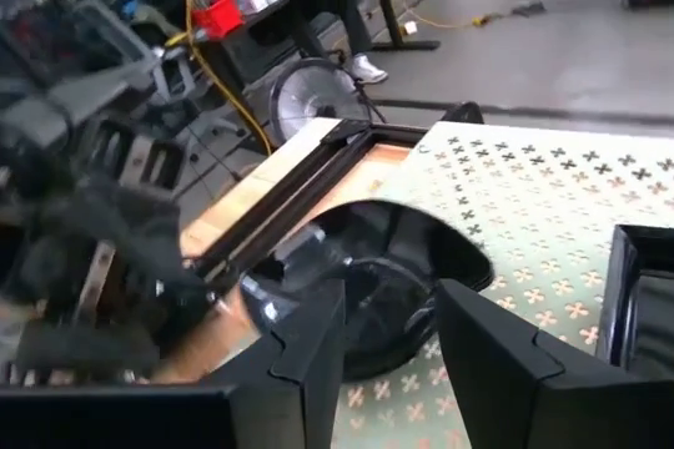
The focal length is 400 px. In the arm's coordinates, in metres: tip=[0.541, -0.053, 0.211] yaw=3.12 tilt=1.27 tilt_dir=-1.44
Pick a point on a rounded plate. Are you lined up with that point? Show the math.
Rounded plate: pixel (368, 293)
Spot straight below the gripper: (459, 394)
Gap right in the image ≈ -0.023 m
Gap up in the image ≈ 0.036 m
Image right, in the arm's axes = (cos(yaw), sin(yaw)) = (cos(3.12), sin(3.12)) = (-1.000, 0.022)
Image up, in the arm's axes = (-sin(yaw), cos(yaw)) = (-0.022, -1.000)
Move = gap right × image right + gap up × image up = -0.023 × (-1.000, 0.022) + 0.036 × (-0.022, -1.000) = (0.022, -0.037) m
Target = tip + move = (0.541, -0.053) + (0.022, -0.037) = (0.563, -0.090) m
Distance to move = √(0.022² + (-0.037)²) = 0.043 m
Lined up (within 0.02 m)? 0.043 ≥ 0.02, so no
